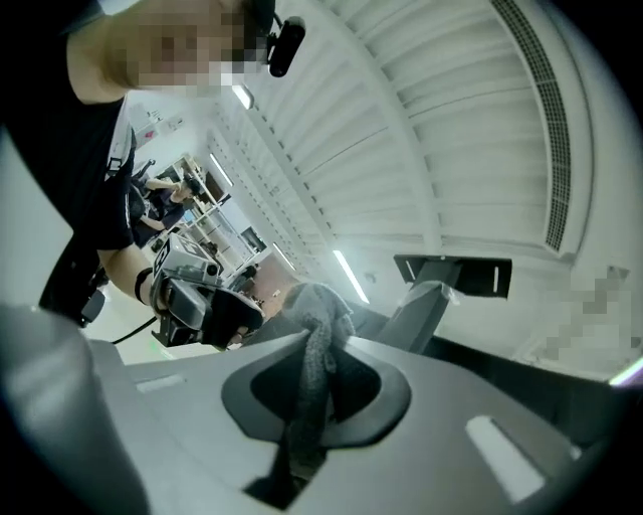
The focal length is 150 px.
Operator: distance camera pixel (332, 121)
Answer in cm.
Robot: 122cm
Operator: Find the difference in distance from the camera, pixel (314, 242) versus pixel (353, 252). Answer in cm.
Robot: 87cm
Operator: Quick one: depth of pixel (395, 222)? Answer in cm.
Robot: 157cm
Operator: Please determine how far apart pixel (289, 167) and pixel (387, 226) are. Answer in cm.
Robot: 170cm
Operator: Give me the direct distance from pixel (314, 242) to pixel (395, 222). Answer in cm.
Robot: 217cm
